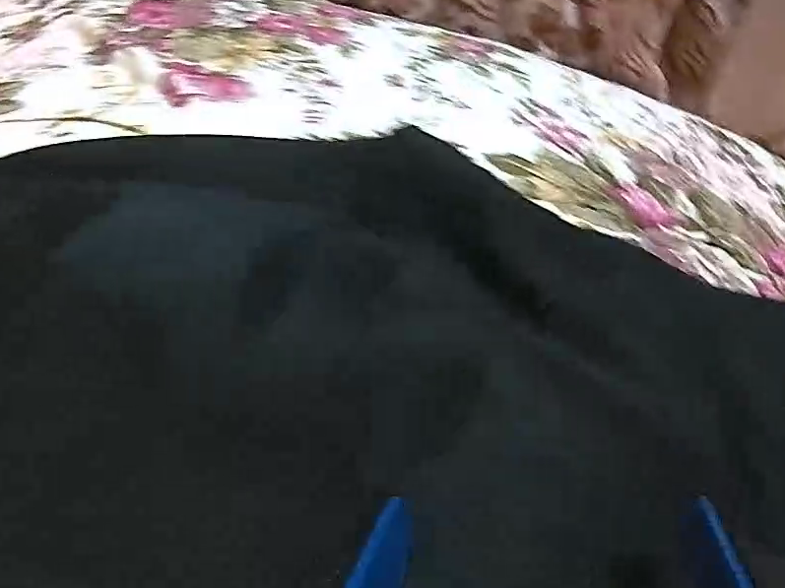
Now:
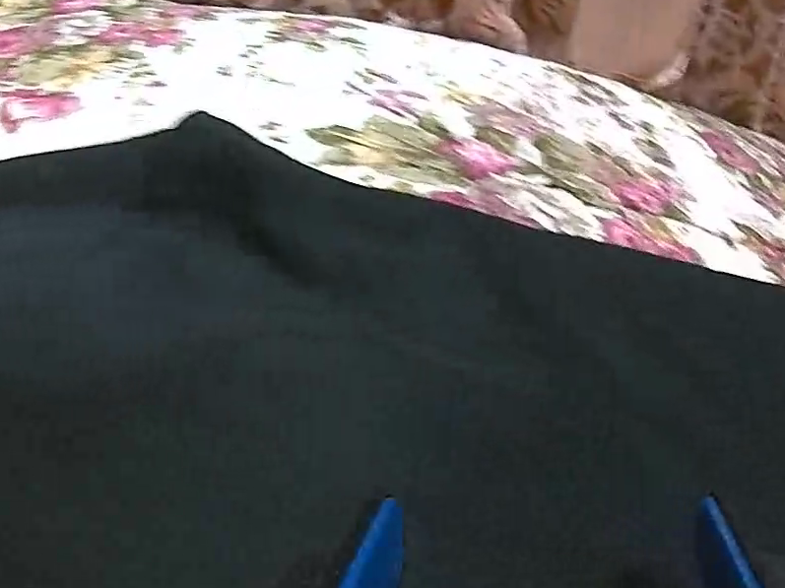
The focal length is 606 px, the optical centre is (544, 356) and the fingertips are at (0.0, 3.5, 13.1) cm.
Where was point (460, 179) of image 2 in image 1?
[632, 227]
